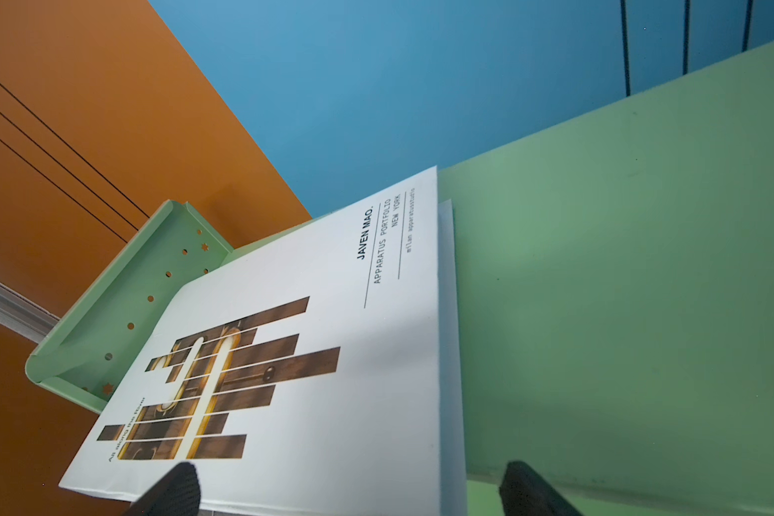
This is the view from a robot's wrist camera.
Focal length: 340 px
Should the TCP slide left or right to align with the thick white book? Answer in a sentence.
The thick white book is positioned to the gripper's left.
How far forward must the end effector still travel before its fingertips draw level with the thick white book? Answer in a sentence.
Moving straight along its axis, the tool tip reaches the level of the thick white book after 2.5 in.
